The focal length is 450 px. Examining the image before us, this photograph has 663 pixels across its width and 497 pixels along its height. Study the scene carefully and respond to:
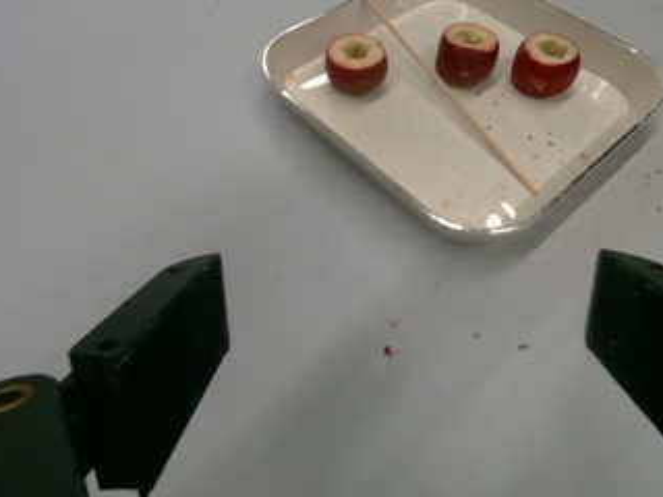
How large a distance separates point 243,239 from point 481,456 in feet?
0.38

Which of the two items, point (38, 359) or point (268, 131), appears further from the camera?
point (268, 131)

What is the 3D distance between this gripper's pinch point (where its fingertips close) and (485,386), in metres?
0.06

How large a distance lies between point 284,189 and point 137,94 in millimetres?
98

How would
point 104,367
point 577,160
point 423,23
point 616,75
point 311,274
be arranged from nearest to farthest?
point 104,367
point 311,274
point 577,160
point 616,75
point 423,23

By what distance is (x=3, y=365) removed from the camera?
15.6cm

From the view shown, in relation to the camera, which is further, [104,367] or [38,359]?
[38,359]

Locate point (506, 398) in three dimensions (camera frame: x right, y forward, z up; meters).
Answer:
(0.057, 0.143, -0.049)

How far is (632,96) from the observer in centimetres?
21.1

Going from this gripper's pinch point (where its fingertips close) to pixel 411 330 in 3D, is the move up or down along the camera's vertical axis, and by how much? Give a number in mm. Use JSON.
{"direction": "down", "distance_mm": 21}

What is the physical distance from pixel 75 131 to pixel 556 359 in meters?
0.23

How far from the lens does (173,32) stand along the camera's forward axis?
255 millimetres

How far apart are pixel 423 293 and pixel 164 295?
10.7cm

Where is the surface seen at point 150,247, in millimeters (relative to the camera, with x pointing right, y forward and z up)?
(-70, 179, 0)

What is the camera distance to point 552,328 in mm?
156

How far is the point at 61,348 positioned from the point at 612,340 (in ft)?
0.54

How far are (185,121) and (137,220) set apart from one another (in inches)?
2.29

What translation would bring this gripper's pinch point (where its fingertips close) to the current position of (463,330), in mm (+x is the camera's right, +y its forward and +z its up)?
(30, 44, -21)

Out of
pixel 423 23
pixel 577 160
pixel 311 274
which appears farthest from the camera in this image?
pixel 423 23

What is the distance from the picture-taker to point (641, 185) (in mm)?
189

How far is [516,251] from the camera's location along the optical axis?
6.81 inches

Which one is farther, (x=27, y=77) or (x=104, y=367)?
(x=27, y=77)

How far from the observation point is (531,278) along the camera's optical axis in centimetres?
16.7

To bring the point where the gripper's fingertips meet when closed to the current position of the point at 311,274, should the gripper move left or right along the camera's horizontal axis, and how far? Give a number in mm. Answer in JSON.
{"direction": "left", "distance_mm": 24}

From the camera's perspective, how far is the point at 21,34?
256mm

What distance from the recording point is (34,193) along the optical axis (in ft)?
0.64

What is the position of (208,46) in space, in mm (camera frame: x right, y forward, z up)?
(-66, 248, 110)
